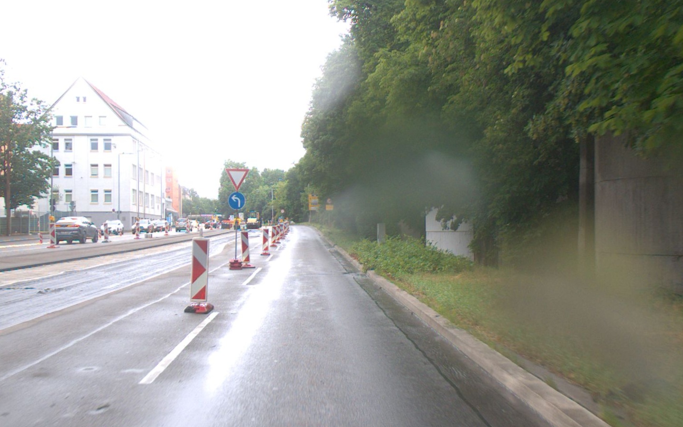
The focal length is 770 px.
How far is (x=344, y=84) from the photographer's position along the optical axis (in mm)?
45759

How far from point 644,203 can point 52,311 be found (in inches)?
459

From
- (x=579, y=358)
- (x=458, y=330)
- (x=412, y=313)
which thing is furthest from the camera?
(x=412, y=313)

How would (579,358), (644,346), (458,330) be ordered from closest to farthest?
(579,358) < (644,346) < (458,330)

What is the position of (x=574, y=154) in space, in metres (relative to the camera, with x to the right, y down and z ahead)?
(6.16, -1.49, 20.50)

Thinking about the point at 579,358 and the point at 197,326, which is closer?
the point at 579,358

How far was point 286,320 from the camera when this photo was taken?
40.6 ft

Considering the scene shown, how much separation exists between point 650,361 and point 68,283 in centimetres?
1532

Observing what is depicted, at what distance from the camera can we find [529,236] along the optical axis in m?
20.7

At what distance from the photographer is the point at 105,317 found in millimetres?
12259

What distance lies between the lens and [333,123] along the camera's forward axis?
5076 centimetres

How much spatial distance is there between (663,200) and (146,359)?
11.2m

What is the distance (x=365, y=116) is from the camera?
135 feet

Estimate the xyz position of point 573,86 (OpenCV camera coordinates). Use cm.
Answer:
(418, -219, 1401)

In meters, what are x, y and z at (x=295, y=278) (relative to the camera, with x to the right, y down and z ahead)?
(-1.29, 1.74, 21.59)

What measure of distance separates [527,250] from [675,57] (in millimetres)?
12167

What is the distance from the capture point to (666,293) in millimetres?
12301

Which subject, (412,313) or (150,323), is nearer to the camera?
(150,323)

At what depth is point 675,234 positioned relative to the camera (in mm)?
15342

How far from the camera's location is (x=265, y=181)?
1050 inches

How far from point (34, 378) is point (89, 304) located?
22.6 feet

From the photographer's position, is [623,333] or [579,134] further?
[579,134]

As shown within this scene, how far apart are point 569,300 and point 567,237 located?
1043 centimetres
